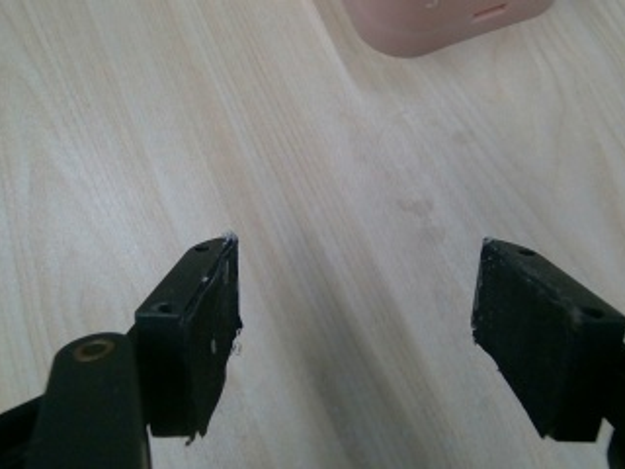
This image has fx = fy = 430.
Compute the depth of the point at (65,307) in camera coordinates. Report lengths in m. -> Approximately 0.143 meters
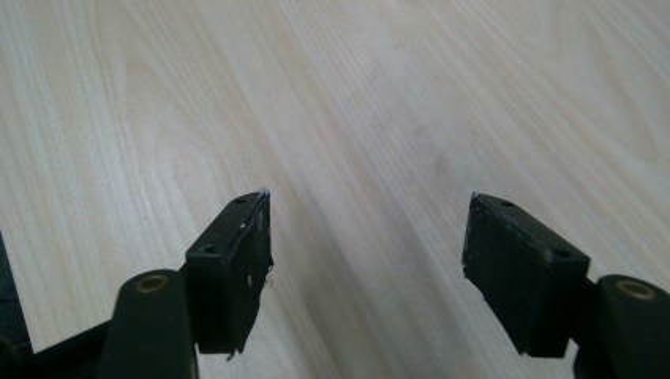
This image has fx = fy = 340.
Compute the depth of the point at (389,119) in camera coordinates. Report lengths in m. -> Approximately 0.141 meters
